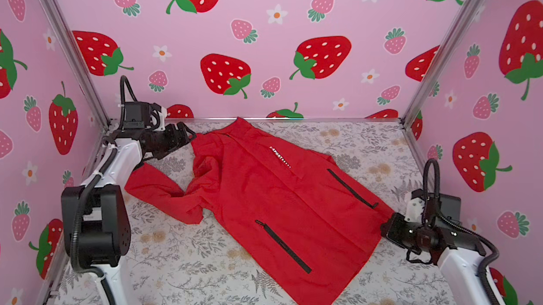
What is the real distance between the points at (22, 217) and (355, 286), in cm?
87.6
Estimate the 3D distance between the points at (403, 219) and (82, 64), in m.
1.061
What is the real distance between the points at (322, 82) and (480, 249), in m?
0.730
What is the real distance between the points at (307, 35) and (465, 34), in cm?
47.1
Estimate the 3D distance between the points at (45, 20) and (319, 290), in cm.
107.4
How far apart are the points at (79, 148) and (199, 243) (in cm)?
51.3
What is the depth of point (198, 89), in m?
1.165
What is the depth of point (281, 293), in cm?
83.0
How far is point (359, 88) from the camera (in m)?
1.163
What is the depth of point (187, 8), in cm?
93.6
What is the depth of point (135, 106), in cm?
76.9
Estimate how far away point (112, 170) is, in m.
0.583
